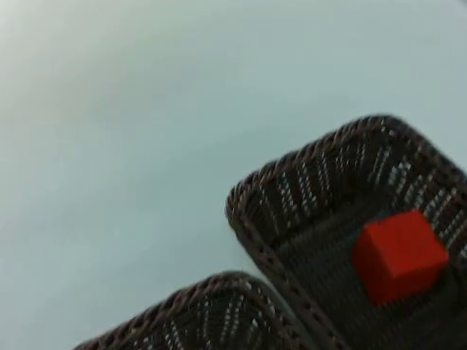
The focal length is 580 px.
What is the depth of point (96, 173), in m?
0.56
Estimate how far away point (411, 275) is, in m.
0.45
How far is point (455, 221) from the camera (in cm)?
49.3
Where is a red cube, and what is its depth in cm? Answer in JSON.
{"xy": [399, 258], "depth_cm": 44.2}
